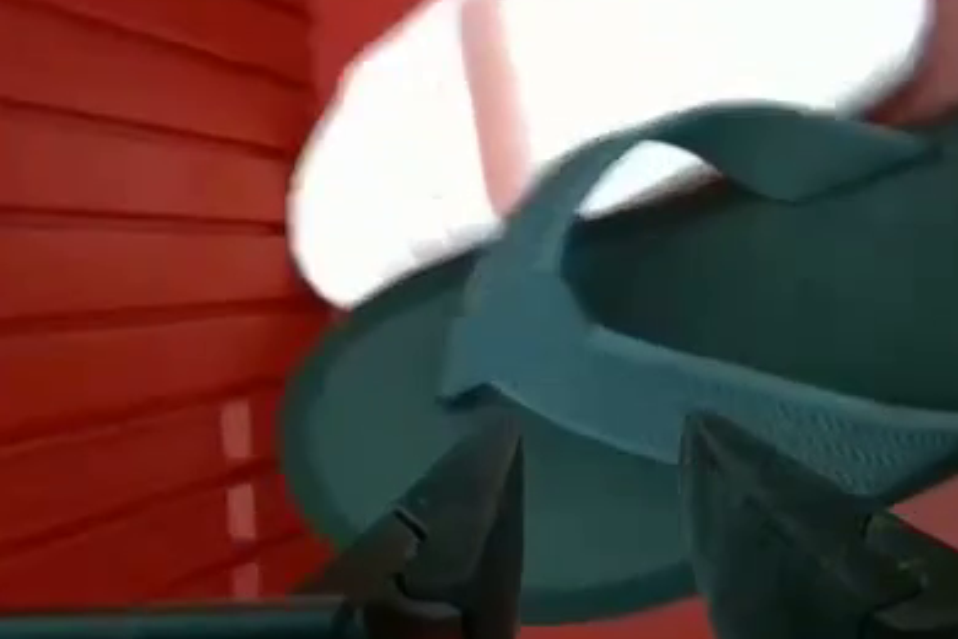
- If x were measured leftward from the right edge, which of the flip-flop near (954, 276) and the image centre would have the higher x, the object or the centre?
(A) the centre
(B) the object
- A
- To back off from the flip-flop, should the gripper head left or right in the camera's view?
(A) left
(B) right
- A
